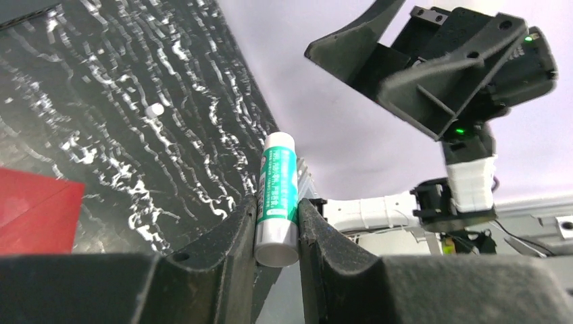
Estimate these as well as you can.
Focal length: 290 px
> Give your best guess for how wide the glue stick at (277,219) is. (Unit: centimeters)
About 2 centimeters
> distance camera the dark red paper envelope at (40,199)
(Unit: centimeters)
About 33 centimeters
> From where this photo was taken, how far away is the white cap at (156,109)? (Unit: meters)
About 0.50 meters
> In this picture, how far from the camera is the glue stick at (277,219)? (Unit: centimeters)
About 12 centimeters
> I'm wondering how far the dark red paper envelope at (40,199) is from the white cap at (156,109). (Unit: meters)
About 0.22 meters
